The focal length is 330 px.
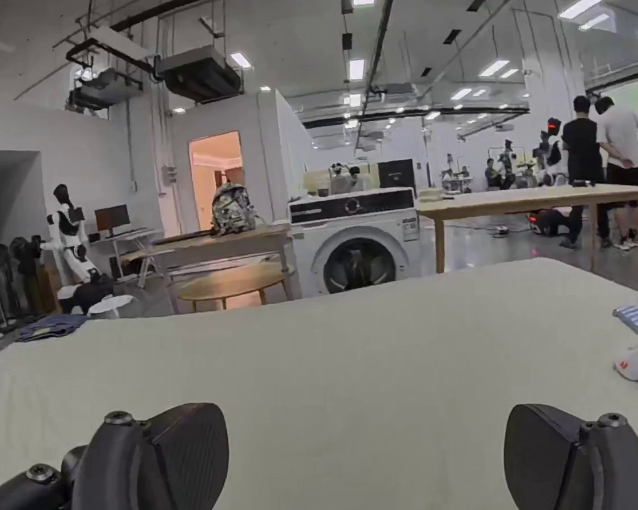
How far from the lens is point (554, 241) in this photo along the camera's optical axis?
126.70 inches

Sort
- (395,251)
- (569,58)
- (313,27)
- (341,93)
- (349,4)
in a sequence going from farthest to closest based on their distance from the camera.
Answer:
(341,93), (313,27), (349,4), (569,58), (395,251)

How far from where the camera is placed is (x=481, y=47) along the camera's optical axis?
6.455 meters

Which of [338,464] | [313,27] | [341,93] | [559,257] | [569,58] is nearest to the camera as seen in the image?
[338,464]

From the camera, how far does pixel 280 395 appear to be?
52.1 cm

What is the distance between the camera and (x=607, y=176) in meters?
2.343

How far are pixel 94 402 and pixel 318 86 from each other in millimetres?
9026

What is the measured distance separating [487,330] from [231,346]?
0.578m

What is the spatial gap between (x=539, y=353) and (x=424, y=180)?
780.6cm

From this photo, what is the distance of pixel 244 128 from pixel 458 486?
21.873ft

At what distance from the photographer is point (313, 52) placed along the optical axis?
25.080 ft

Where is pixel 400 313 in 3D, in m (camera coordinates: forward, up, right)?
(0.770, -0.144, 0.197)

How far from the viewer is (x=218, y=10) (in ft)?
17.711

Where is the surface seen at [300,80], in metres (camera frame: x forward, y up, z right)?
(8.072, 4.720, -0.614)

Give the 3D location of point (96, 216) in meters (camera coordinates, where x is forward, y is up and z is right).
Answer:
(4.567, 0.615, -3.669)

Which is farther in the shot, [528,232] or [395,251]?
[528,232]

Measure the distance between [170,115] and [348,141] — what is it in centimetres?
436.5

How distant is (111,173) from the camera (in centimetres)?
525.8

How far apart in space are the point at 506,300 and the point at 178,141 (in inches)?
272.47

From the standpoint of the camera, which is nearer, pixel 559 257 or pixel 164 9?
pixel 559 257

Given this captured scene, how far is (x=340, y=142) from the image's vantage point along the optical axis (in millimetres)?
8071

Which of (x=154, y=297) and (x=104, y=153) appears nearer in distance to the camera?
(x=154, y=297)

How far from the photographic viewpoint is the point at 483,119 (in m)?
6.952
